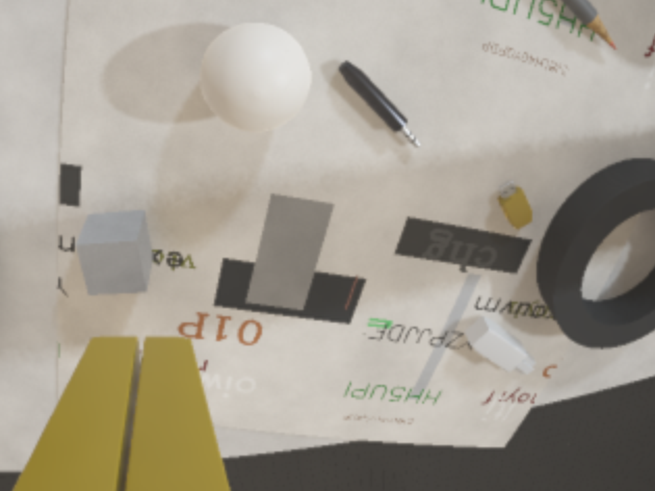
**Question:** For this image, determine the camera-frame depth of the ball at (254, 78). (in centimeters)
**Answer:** about 20.7 centimeters

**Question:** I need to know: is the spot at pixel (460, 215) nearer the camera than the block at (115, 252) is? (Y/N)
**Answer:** N

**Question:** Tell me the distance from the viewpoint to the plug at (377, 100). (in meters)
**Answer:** about 0.254 meters

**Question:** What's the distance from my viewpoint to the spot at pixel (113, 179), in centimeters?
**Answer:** about 26.4 centimeters

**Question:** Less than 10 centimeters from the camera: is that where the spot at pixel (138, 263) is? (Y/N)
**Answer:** N

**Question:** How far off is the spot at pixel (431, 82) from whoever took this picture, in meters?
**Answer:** about 0.262 meters

